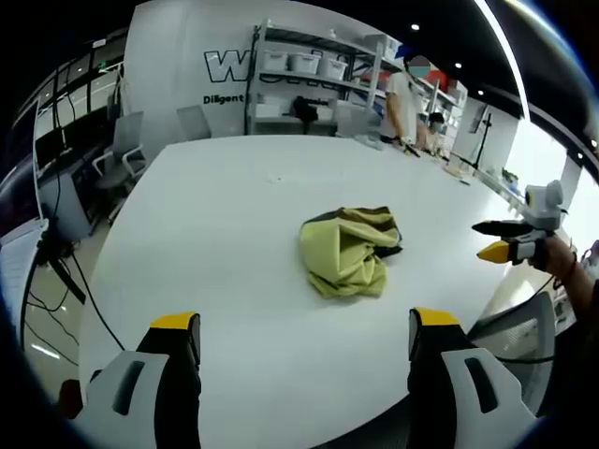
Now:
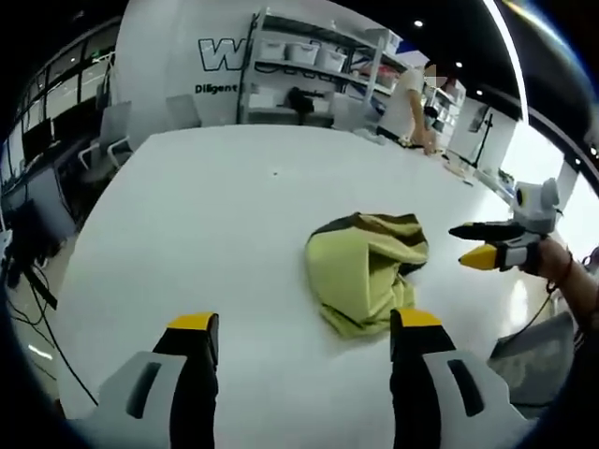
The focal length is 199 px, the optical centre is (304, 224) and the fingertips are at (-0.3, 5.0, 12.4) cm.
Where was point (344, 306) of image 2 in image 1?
[324, 273]
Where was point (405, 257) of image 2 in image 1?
[374, 238]
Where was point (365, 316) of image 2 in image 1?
[337, 278]
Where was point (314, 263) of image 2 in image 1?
[303, 243]
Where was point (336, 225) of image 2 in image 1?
[324, 217]
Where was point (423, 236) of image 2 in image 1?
[394, 223]
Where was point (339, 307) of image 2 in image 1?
[320, 273]
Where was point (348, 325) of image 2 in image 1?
[327, 287]
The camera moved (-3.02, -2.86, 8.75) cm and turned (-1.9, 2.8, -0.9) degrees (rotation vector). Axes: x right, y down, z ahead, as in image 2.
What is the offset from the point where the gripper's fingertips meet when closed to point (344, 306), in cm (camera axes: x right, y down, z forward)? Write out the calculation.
Match in image 1: (324, 273)
Lens distortion: too large to triangulate
Estimated depth ≈ 19.5 cm
Right of the camera ≈ 4.3 cm
Down from the camera ≈ 8.8 cm
From the fingertips = (right, down, depth) - fingertips = (4.3, 8.8, 19.5) - (-0.3, 5.0, 12.4) = (4.6, 3.8, 7.1) cm
Would closing now pinch that exact spot? no
